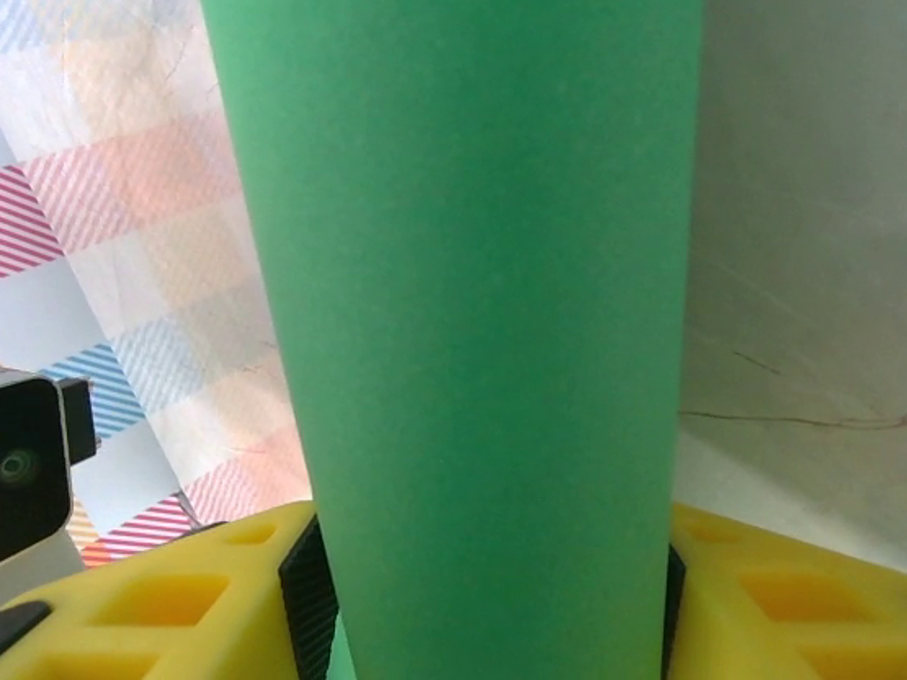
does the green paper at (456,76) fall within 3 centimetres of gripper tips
no
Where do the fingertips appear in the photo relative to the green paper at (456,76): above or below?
below
